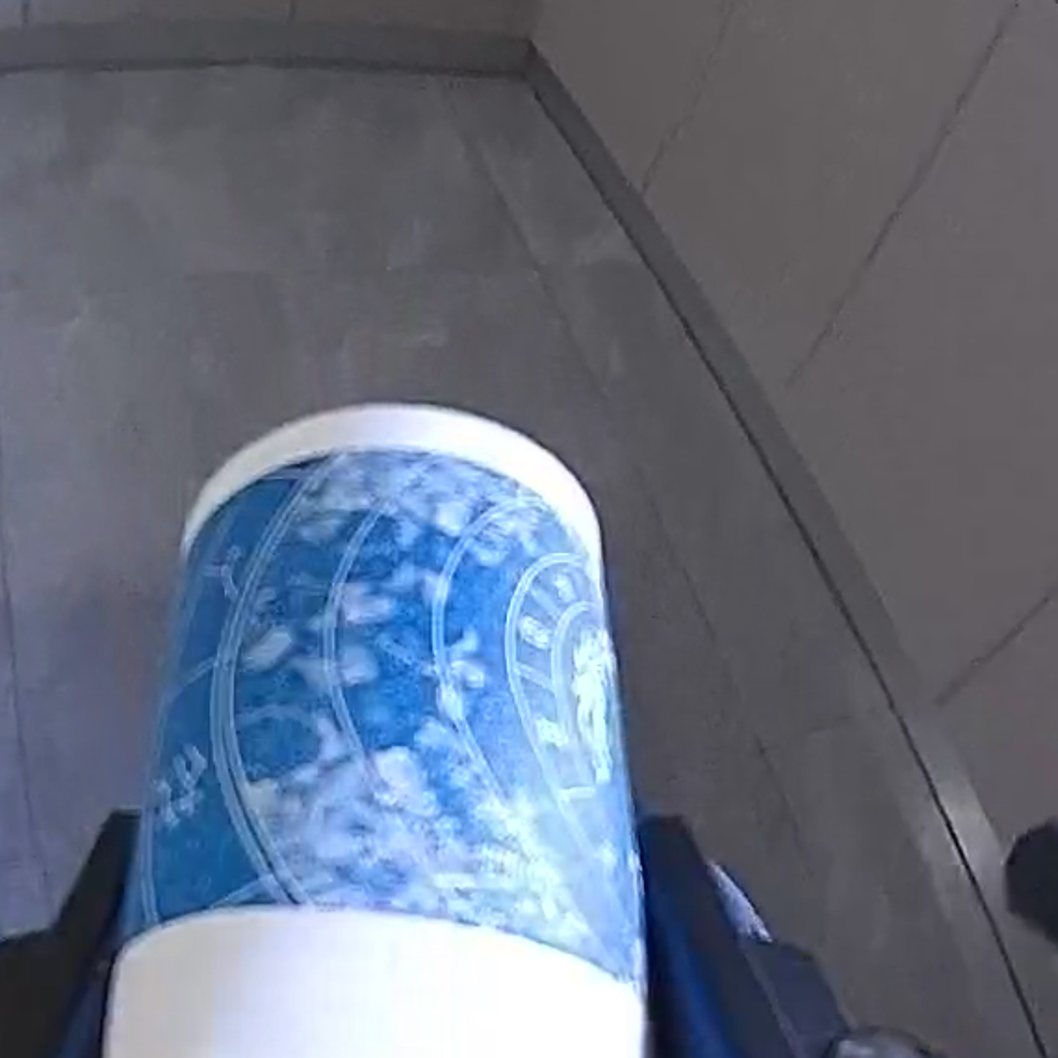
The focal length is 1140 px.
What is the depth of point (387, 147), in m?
1.71
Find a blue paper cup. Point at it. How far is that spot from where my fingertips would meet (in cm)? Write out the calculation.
Where the fingertips would meet: at (384, 853), depth ≈ 13.1 cm
Blue paper cup: at (375, 1038), depth ≈ 7.4 cm
Ahead = object depth - fingertip depth = 7.4 - 13.1 = -5.7 cm
Right of the fingertips ≈ 0.0 cm
Down from the fingertips ≈ -0.1 cm
Straight-line distance = √(ahead² + right² + down²) = √((-5.7)² + 0.0² + (-0.1)²) = 5.7 cm
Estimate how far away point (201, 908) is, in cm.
8.4
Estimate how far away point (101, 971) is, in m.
0.09
